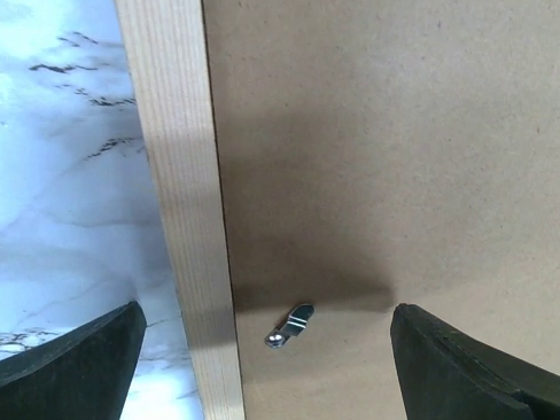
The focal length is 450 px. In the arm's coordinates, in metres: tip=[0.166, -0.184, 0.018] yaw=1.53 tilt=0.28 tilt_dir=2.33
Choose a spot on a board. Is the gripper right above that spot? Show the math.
Board: pixel (432, 150)
Where the gripper would land: (266, 313)
Offset right in the picture ≈ 0.047 m
Offset up in the picture ≈ 0.054 m
Picture right, in the arm's axes = (cos(yaw), sin(yaw)) = (cos(1.53), sin(1.53)) = (0.041, 0.999)
Picture up, in the arm's axes = (-sin(yaw), cos(yaw)) = (-0.999, 0.041)
Move = offset right × picture right + offset up × picture up = 0.047 × (0.041, 0.999) + 0.054 × (-0.999, 0.041) = (-0.052, 0.049) m
New position = tip + move = (0.166, -0.184) + (-0.052, 0.049) = (0.114, -0.135) m
Distance to move = √((-0.052)² + 0.049²) = 0.071 m
Lined up (within 0.02 m)? 0.071 ≥ 0.02, so no
